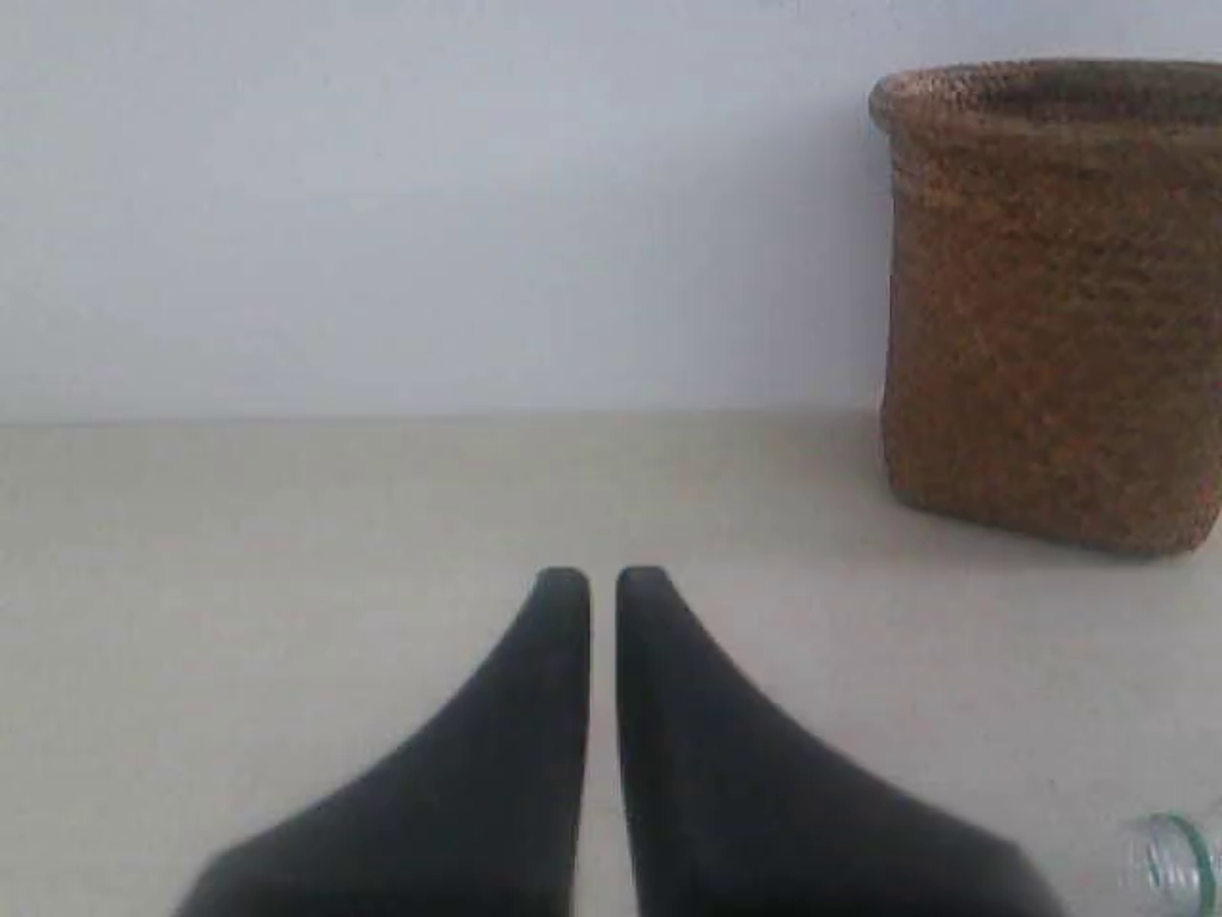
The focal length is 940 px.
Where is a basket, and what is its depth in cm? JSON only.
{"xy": [1054, 308], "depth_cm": 46.5}
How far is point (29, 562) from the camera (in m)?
0.53
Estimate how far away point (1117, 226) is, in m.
0.43
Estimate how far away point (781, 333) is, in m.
0.68
